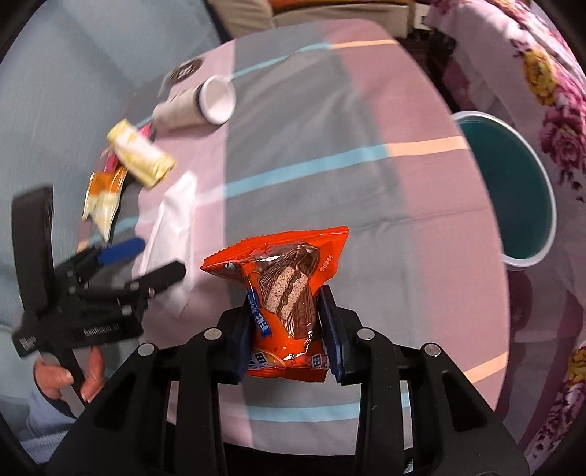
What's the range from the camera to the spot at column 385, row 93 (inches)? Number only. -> 7.7
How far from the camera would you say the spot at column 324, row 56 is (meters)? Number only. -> 0.232
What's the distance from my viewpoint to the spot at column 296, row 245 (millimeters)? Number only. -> 105
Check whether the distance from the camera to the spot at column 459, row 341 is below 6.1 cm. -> no
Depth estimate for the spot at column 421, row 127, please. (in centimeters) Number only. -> 17.6
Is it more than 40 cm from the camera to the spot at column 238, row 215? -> no
